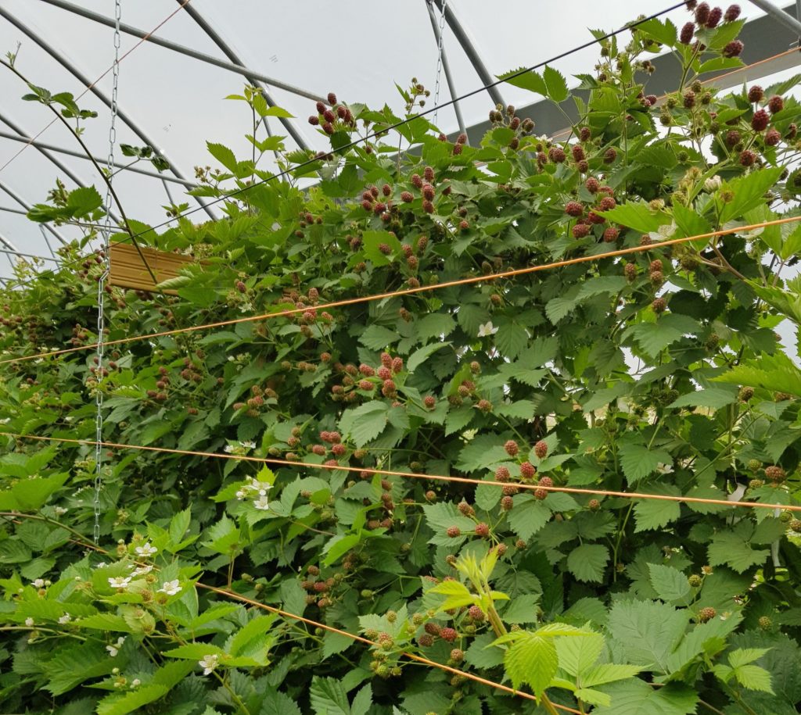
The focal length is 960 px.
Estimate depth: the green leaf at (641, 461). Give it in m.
1.510 metres.
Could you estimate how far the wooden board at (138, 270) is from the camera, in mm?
2412 millimetres.
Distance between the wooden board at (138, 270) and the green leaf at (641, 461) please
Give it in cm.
142.3 centimetres.
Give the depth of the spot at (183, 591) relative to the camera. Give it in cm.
157.1 centimetres.
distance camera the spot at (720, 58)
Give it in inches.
65.3 inches.
